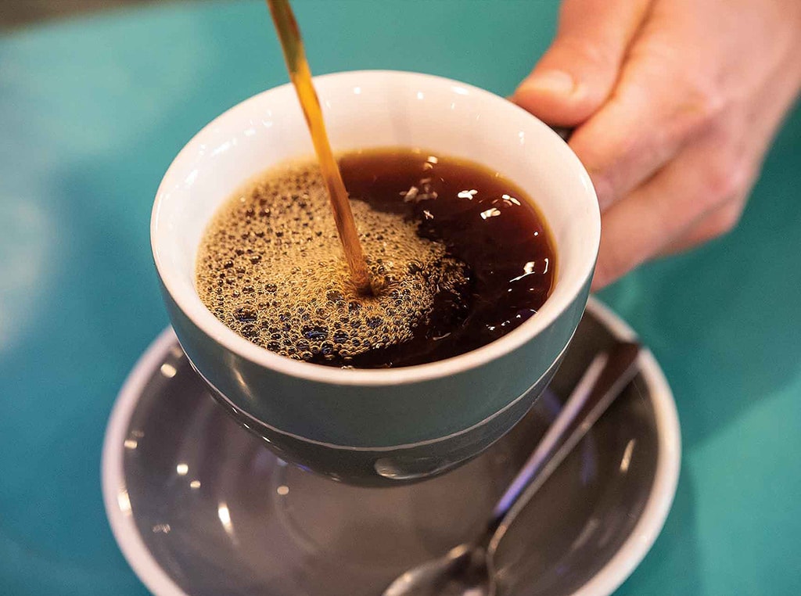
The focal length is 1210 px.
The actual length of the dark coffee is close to 0.081 m.
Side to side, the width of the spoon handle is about 0.008 m.
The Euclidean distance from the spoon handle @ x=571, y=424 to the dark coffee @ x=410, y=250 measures 0.063 m.
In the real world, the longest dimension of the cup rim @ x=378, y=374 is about 0.083 m.
